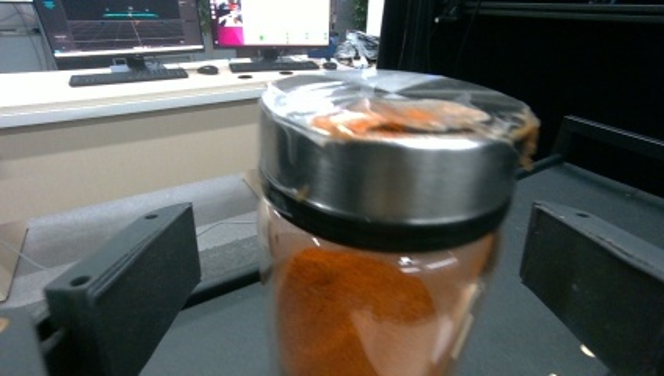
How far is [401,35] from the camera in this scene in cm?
107.9

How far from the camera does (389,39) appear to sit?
109.0cm

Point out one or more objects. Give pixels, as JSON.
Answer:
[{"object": "jar", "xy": [384, 235]}]

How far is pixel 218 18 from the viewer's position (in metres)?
1.665

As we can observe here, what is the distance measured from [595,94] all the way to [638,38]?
146mm

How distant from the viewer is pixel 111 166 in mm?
1290

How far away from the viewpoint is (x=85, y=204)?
129.5cm

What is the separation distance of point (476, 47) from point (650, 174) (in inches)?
23.52

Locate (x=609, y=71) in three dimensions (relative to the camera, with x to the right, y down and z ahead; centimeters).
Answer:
(72.1, -30.4, 87.5)

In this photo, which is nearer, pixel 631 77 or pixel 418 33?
pixel 631 77

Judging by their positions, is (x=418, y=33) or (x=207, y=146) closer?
(x=418, y=33)

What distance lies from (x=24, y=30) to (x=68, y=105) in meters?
2.909

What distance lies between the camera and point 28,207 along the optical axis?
1.200 metres

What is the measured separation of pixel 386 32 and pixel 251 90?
63.8 centimetres

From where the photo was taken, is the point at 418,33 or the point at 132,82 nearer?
the point at 418,33

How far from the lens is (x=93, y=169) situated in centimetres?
125.9

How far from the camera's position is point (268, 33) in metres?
1.732

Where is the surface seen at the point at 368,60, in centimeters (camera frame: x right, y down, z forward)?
(19.4, -67.3, 178.4)
